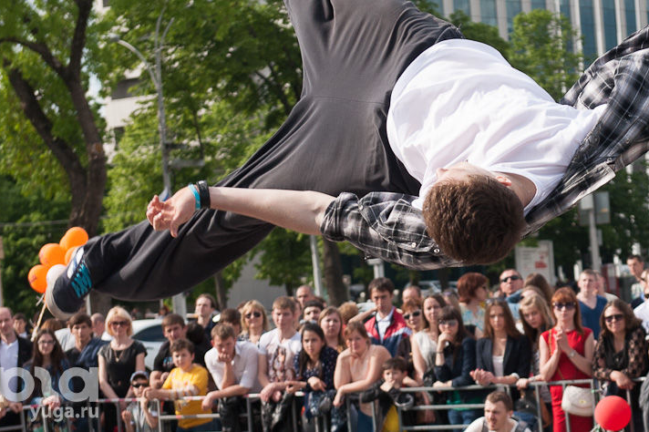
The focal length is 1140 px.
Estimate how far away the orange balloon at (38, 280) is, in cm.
773.4
